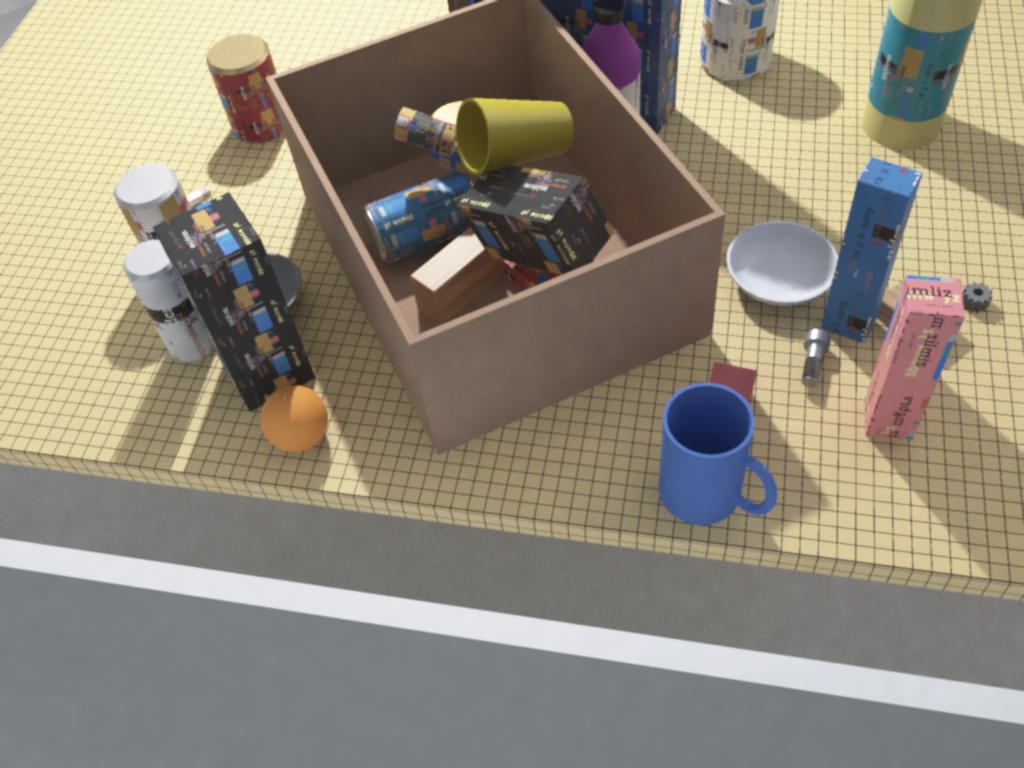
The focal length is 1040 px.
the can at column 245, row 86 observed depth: 1200 mm
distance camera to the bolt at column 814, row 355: 994 mm
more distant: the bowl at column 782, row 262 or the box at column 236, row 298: the bowl
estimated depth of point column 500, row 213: 974 mm
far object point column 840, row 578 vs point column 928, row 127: point column 840, row 578
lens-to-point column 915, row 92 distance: 1112 mm
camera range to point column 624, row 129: 1021 mm
